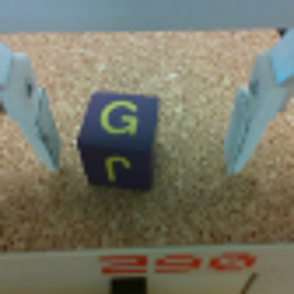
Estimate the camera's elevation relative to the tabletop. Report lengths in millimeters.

169 mm.

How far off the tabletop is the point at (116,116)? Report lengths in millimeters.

39 mm.

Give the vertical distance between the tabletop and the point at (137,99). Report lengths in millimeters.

40 mm.

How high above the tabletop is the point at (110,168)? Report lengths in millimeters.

21 mm.

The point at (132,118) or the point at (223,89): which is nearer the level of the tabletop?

The point at (223,89).

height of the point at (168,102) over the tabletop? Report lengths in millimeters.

0 mm.

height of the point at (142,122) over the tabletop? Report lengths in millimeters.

40 mm.

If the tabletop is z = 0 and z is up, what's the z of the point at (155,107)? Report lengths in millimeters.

40 mm.

